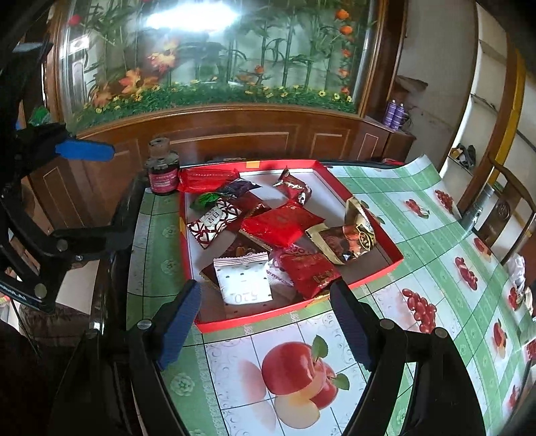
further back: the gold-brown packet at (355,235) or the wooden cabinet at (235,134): the wooden cabinet
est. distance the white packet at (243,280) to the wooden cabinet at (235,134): 95.1 cm
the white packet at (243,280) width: 4.7 cm
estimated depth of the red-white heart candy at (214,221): 24.5 cm
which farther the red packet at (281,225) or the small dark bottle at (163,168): the small dark bottle
